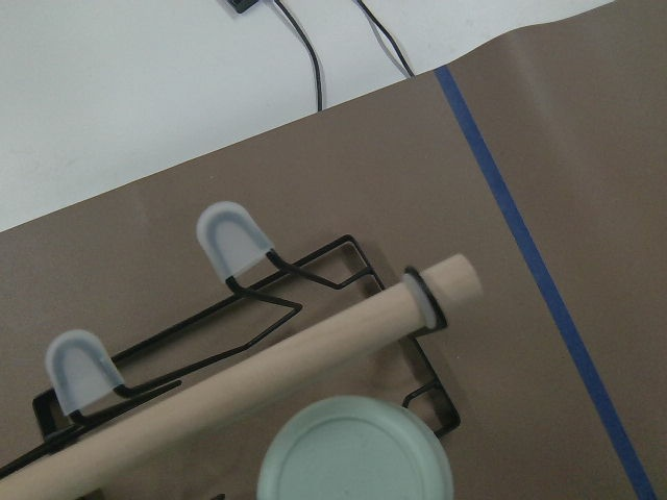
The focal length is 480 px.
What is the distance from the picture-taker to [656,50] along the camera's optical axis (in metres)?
0.332

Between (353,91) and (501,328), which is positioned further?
(353,91)

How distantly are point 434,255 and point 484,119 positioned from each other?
102 millimetres

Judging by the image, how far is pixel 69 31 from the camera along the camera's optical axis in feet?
1.640

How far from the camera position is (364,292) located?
12.40 inches

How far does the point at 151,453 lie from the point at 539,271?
0.255m

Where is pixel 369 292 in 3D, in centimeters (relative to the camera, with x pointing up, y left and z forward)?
(-2.6, -2.3, 31.5)

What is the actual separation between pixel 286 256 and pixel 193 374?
0.317 feet

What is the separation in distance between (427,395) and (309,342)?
0.614 feet

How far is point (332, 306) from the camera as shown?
0.315 m

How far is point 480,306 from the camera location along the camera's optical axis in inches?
12.06

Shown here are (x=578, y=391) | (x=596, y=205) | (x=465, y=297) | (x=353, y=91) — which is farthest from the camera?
(x=353, y=91)

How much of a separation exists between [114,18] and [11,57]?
114mm

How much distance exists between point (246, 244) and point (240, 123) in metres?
0.329

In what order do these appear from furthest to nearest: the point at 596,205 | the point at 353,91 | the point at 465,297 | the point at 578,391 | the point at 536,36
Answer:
the point at 353,91 → the point at 536,36 → the point at 596,205 → the point at 578,391 → the point at 465,297

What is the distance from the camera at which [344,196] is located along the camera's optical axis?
329 millimetres

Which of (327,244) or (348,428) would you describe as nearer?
(348,428)

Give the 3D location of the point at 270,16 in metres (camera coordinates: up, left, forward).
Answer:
(0.237, 0.063, 0.484)

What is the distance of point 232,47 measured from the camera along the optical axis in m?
0.480

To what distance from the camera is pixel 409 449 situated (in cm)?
14.8

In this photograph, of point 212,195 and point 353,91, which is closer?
point 212,195

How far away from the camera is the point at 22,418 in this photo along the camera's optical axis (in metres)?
0.314

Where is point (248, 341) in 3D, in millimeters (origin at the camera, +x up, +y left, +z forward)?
(-58, 55, 314)
